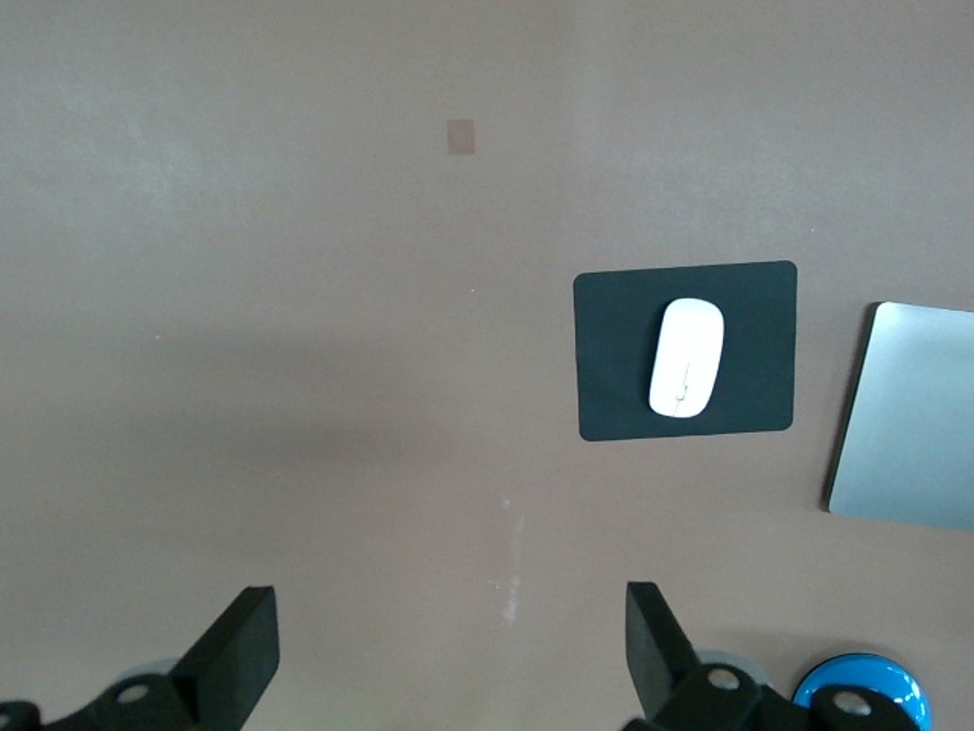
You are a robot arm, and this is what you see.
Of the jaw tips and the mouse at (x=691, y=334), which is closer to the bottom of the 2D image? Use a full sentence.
The jaw tips are nearer the bottom of the 2D image than the mouse at (x=691, y=334).
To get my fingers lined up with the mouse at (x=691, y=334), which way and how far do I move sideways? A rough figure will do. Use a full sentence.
Compared with the fingertips, the mouse at (x=691, y=334) sits off to the side by 19 centimetres right.
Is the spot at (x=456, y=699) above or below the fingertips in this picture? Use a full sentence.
The spot at (x=456, y=699) appears below the fingertips in the picture.
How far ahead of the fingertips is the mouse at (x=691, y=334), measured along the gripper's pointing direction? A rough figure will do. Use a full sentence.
The mouse at (x=691, y=334) lies ahead of the gripper tips, along the gripper axis, by 38 centimetres.
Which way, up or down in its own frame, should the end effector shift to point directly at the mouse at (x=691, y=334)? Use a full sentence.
In the tool frame, pointing straight at the mouse at (x=691, y=334) requires the gripper to move up.
